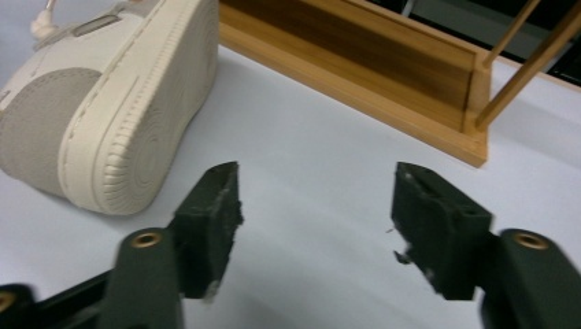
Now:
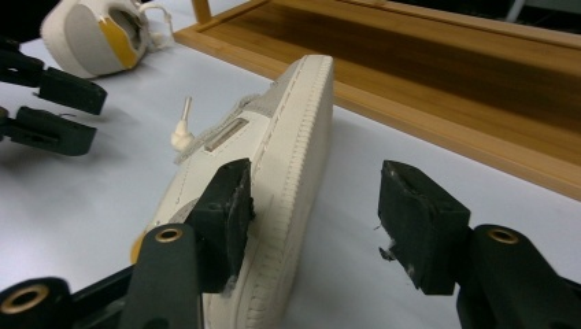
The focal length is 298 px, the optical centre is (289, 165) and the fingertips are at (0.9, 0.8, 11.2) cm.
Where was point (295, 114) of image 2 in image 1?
[169, 17]
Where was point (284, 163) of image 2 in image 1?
[152, 54]
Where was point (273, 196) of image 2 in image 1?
[138, 77]
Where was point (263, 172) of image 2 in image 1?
[131, 57]
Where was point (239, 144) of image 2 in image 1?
[108, 35]
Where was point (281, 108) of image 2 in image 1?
[156, 11]
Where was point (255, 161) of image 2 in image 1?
[124, 49]
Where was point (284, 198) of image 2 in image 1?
[149, 81]
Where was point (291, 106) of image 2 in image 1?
[166, 10]
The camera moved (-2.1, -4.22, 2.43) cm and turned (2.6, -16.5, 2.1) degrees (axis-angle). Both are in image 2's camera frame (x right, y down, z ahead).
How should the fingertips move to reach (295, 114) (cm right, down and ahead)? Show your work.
Same point in image 1: (169, 17)
Lens distortion: small
Corrected for the turn = (169, 17) rotated by (-2.6, 16.5, -2.1) degrees = (258, 46)
Parallax in y = 46 - 114 = -68 px
Pixels from centre = 46 - 165 = -119 px
Depth = (focal length * move down - pixels from centre * move ahead) / parallax = (298 * (-4.22) - (-119) * 2.43) / (-68) = (-1257.56 - (-289.17)) / (-68) = -968.39 / (-68) = 14.2 cm
Right of the camera = (x - centre x) * depth / focal length = (295 - 289) * 14.2 / 298 = 0.3 cm
Down from the camera = (y - centre y) * depth / focal length = (114 - 165) * 14.2 / 298 = -2.4 cm
From the fingertips = (right, down, depth) - fingertips = (0.3, -2.4, 14.2) - (0.9, 0.8, 11.2) = (-0.6, -3.2, 3.0) cm
Between the fingers? no
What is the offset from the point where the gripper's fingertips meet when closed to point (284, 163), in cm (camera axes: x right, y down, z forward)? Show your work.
Same point in image 1: (152, 54)
Lens distortion: small
Corrected for the turn = (152, 54) rotated by (-2.6, 16.5, -2.1) degrees = (244, 81)
Parallax in y = 81 - 163 = -82 px
Pixels from centre = 81 - 165 = -84 px
Depth = (focal length * move down - pixels from centre * move ahead) / parallax = (298 * (-4.22) - (-84) * 2.43) / (-82) = (-1257.56 - (-204.12)) / (-82) = -1053.44 / (-82) = 12.8 cm
Right of the camera = (x - centre x) * depth / focal length = (284 - 289) * 12.8 / 298 = -0.2 cm
Down from the camera = (y - centre y) * depth / focal length = (163 - 165) * 12.8 / 298 = -0.1 cm
From the fingertips = (right, down, depth) - fingertips = (-0.2, -0.1, 12.8) - (0.9, 0.8, 11.2) = (-1.1, -0.9, 1.6) cm
Between the fingers? no
